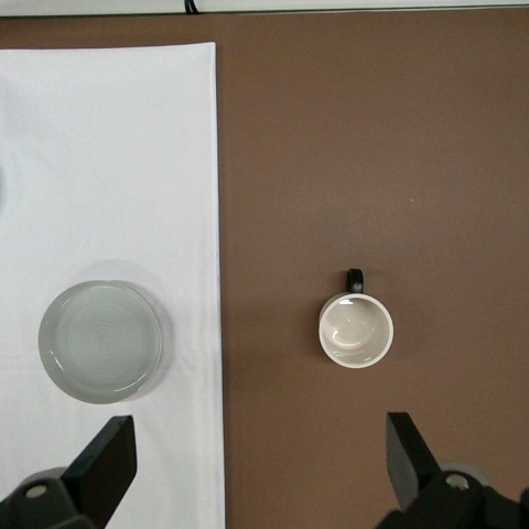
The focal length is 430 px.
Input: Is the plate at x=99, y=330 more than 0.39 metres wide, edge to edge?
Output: No.
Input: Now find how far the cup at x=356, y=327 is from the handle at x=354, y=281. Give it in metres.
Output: Roughly 0.079 metres.
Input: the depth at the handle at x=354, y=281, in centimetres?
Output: Roughly 58.9 centimetres.
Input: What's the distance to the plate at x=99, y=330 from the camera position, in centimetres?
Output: Roughly 63.6 centimetres.
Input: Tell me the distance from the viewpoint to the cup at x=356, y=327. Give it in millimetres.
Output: Roughly 626 millimetres.
